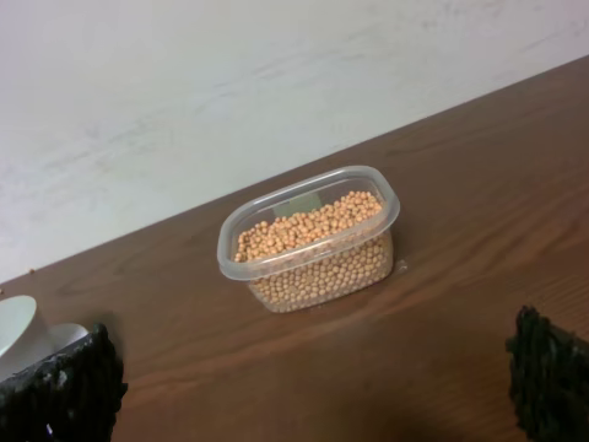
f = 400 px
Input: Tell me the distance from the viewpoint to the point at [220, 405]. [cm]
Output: 30.4 centimetres.
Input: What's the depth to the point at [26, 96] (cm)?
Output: 52.7 centimetres.
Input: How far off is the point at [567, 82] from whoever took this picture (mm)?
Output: 547 millimetres.
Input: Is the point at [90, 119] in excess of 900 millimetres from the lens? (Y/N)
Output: N.
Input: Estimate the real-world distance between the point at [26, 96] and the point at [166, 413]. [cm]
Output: 45.5 centimetres.
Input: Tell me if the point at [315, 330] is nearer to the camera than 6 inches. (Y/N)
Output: N.
